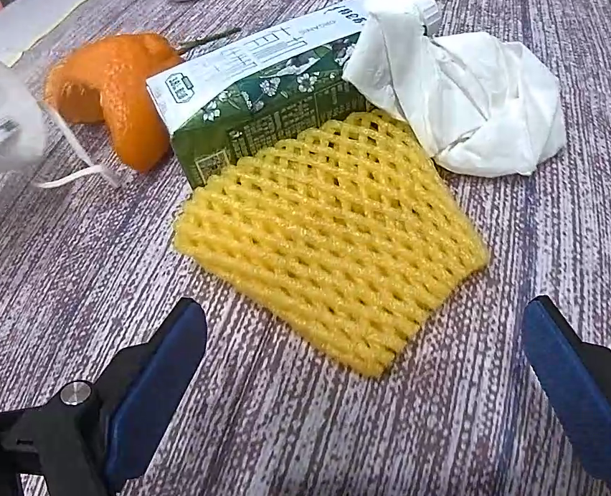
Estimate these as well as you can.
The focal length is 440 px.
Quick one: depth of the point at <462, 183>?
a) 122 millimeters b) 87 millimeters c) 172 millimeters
c) 172 millimeters
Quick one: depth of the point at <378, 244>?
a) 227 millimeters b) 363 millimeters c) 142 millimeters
c) 142 millimeters
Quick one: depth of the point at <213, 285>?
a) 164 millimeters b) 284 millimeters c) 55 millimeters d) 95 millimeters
a) 164 millimeters
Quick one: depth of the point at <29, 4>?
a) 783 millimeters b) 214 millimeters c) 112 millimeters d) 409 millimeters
d) 409 millimeters
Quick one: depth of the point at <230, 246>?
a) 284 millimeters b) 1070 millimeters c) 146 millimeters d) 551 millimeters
c) 146 millimeters
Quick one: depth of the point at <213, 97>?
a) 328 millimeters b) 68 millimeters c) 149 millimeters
c) 149 millimeters
